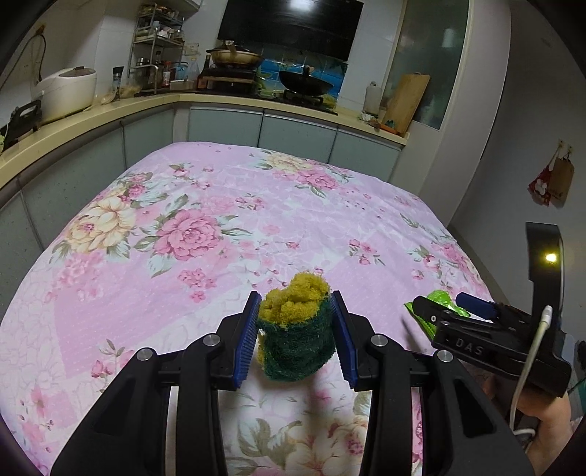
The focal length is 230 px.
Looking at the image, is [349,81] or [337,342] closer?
[337,342]

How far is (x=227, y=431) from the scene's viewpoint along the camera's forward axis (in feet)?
0.322

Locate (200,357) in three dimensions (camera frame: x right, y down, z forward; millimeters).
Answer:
(-31, 38, 64)

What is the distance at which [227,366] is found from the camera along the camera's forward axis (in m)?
0.064

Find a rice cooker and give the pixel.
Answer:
[66,93]

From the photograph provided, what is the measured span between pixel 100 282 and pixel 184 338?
0.347 ft

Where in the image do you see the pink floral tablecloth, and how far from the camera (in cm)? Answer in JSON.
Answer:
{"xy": [205, 227], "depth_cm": 24.4}

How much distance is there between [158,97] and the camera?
642mm

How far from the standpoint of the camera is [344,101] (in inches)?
53.08

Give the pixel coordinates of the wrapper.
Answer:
[438, 298]

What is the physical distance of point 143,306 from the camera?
15.2 cm

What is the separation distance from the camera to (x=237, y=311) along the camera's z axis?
6.89 inches

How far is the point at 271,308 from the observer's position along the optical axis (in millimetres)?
95

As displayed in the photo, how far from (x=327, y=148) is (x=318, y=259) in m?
0.941

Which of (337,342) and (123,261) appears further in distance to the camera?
(123,261)

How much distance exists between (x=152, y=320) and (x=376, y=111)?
163.8 cm

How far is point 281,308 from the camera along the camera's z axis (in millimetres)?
90

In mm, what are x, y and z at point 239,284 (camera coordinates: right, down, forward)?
(-48, 37, 197)

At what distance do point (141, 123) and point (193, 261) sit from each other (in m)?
0.759

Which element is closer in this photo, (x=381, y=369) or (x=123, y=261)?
(x=381, y=369)

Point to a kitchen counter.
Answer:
(92, 117)
